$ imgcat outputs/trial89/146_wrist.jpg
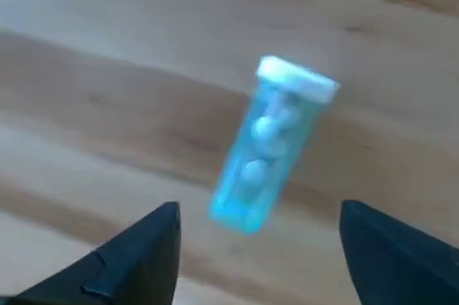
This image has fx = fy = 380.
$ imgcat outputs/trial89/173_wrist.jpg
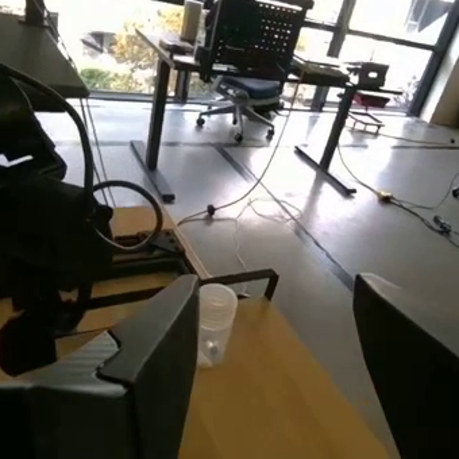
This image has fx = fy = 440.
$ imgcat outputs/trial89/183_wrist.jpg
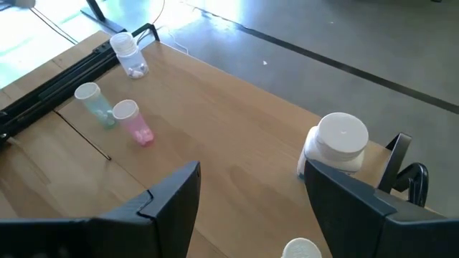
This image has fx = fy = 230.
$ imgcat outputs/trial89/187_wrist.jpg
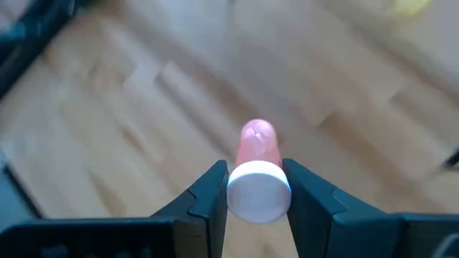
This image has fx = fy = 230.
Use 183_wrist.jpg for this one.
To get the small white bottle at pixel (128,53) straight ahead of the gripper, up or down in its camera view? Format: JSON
{"value": "up"}
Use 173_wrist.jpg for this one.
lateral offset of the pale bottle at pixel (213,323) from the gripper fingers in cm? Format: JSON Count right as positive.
{"right_cm": -3.2}
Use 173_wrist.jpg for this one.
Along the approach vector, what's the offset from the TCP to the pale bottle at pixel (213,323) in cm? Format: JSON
{"value_cm": 18.5}
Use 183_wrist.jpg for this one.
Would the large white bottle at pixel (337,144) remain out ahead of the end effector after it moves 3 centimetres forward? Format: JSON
{"value": true}
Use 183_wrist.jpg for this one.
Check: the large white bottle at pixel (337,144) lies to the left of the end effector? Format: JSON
{"value": false}
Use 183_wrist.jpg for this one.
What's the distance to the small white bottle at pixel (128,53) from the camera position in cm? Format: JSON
{"value_cm": 32.3}
